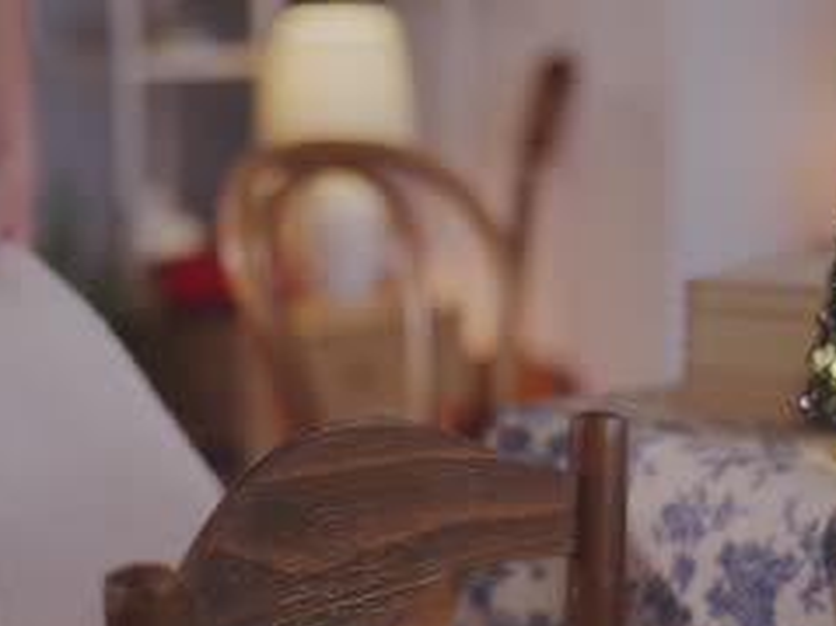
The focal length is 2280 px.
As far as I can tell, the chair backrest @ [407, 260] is 3.43 metres from the camera.
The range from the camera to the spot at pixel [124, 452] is 2.13 metres.
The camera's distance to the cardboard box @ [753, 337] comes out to 2.21 metres.
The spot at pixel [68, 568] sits 2.08 metres from the camera.
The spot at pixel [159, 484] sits 2.14 metres from the camera.
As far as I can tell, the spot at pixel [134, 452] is 2.14 metres from the camera.
